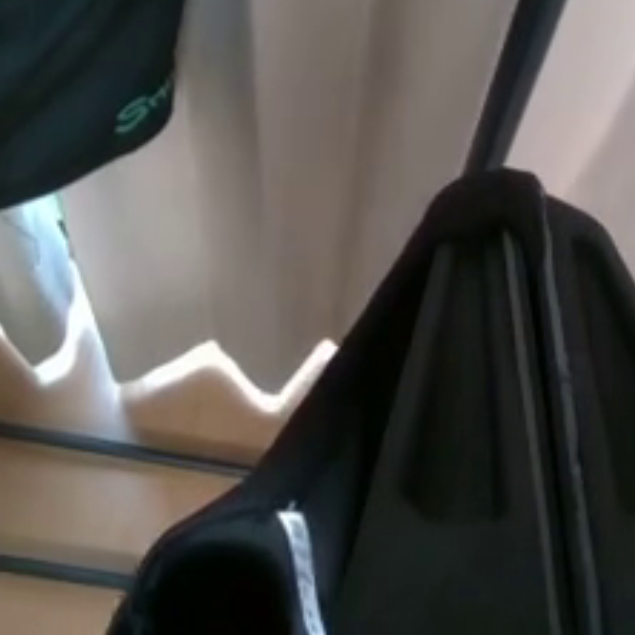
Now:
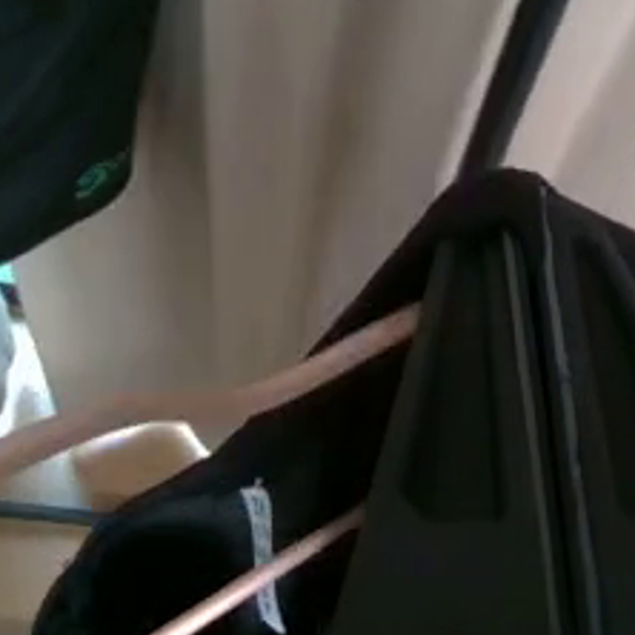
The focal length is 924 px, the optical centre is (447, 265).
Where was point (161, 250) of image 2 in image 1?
[208, 193]
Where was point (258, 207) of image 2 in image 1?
[302, 153]
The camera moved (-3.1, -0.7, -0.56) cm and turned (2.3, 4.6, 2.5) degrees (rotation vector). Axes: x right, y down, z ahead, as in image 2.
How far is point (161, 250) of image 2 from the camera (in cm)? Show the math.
In image 1: (208, 193)
Lens distortion: small
Corrected for the turn = (208, 193) rotated by (-2.3, -4.6, -2.5) degrees = (125, 241)
Disparity in x = 125 - 161 = -36 px
Pixels from centre = 125 - 447 = -322 px
Depth = (focal length * move right - pixels from centre * move ahead) / disparity = (924 * (-3.1) - (-322) * (-0.56)) / (-36) = (-2864.4 - 180.32) / (-36) = -3044.72 / (-36) = 84.6 cm
